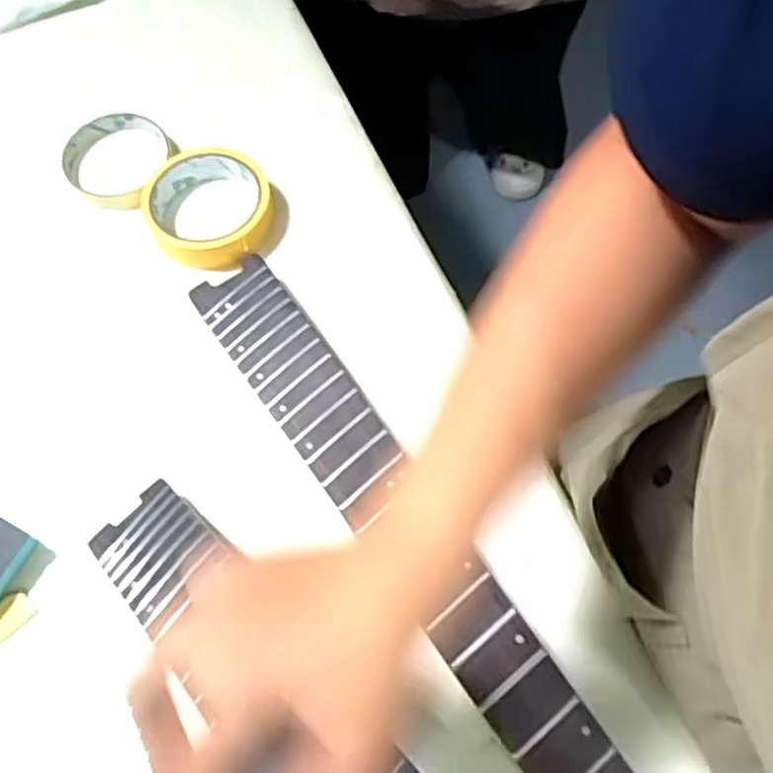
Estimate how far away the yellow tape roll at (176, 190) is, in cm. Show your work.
Opposite edges: (139, 210), (275, 210)
Real size ≈ 9.8 cm
Size in pixels = 275 - 139 = 136 px
Focal length ≈ 730 px
Depth = focal length * real size / size in pixels = 730 * 9.8 / 136 = 52.6 cm
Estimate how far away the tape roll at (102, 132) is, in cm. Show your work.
Opposite edges: (147, 117), (85, 198)
Real size ≈ 7.8 cm
Size in pixels = sqrt((147 - 85)^2 + (198 - 117)^2) = 102 px
Depth = focal length * real size / size in pixels = 730 * 7.8 / 102 = 55.8 cm
